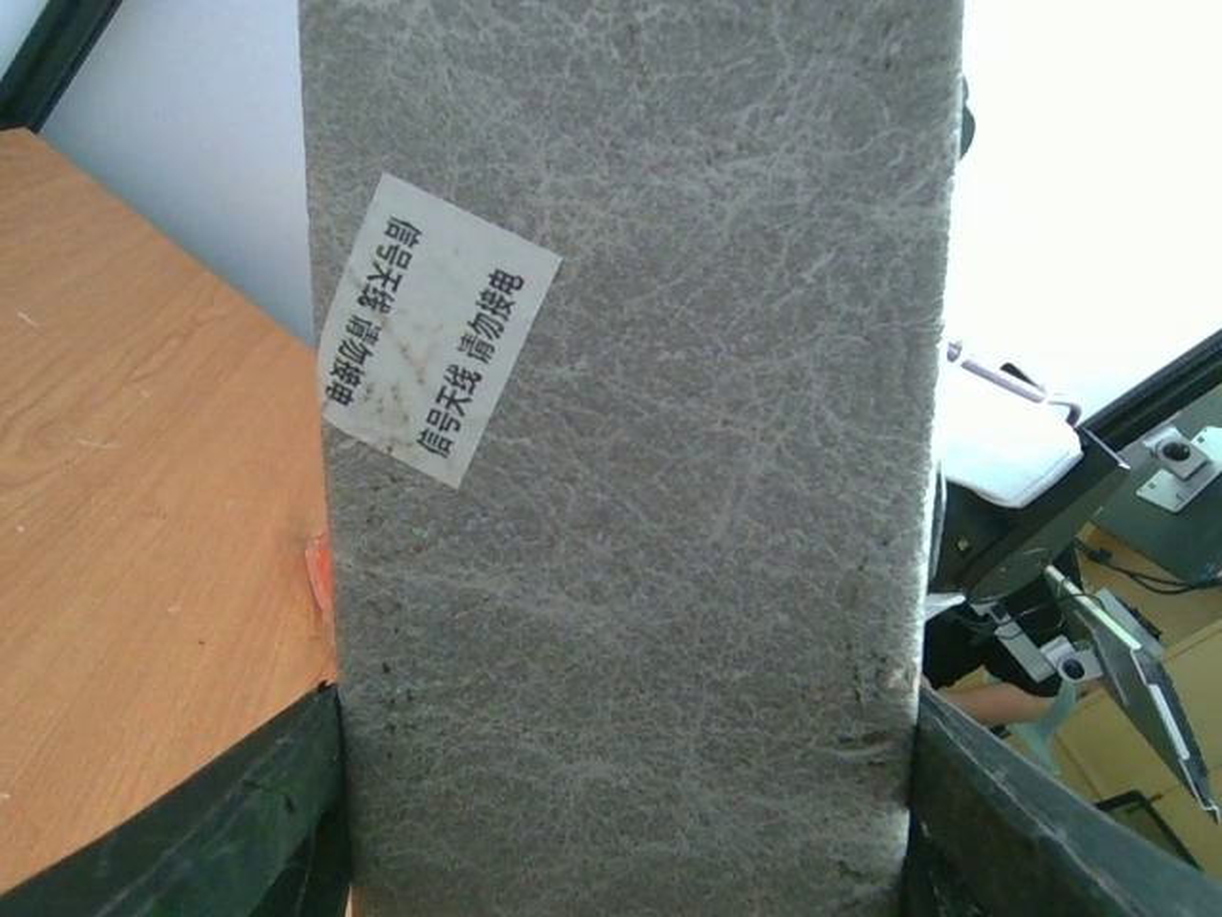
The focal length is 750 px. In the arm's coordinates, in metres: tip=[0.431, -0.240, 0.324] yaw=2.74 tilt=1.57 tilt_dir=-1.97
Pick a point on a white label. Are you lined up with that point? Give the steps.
White label: pixel (440, 297)
Spot straight below the gripper: below the image
Error right in the image: about -0.051 m
Error up in the image: about 0.000 m
Image right, in the arm's axes = (cos(yaw), sin(yaw)) = (cos(2.74), sin(2.74)) = (-0.920, 0.391)
Image up, in the arm's axes = (-sin(yaw), cos(yaw)) = (-0.391, -0.920)
Move = error right * image right + error up * image up = -0.051 * (-0.920, 0.391) + 0.000 * (-0.391, -0.920) = (0.047, -0.020) m
Target = tip + move = (0.431, -0.240) + (0.047, -0.020) = (0.478, -0.260) m
Distance to move = sqrt(0.047^2 + (-0.020)^2) = 0.051 m
Lined up (within 0.02 m)? 0.051 >= 0.02, so no
